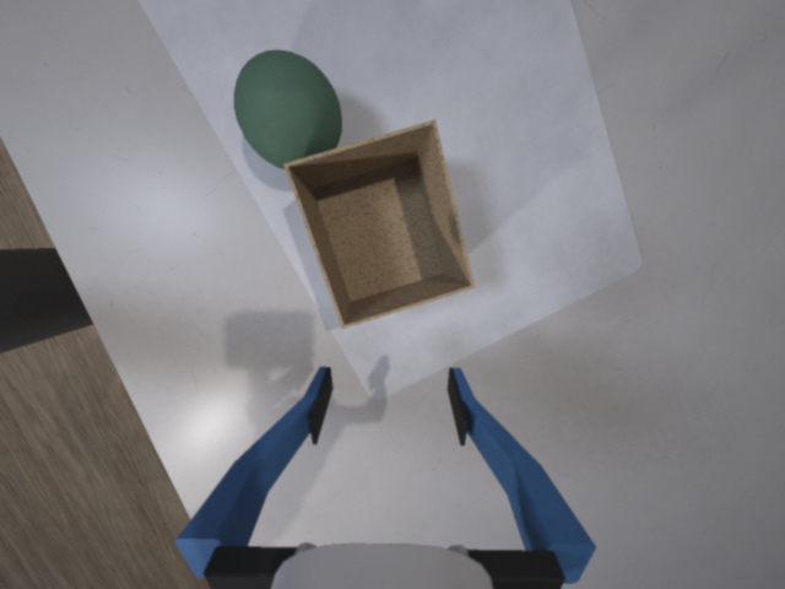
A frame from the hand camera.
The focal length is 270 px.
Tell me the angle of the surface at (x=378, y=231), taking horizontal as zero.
0 degrees.

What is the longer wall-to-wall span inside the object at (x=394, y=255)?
3.9 in.

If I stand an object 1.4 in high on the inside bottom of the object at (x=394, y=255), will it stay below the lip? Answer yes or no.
Yes.

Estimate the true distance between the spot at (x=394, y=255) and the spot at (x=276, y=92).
5.3 in.

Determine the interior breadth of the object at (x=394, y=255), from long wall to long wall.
3.4 in.

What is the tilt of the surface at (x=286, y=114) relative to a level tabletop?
22 degrees.

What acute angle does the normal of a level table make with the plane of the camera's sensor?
78 degrees.

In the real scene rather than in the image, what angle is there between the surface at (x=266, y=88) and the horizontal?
8 degrees.

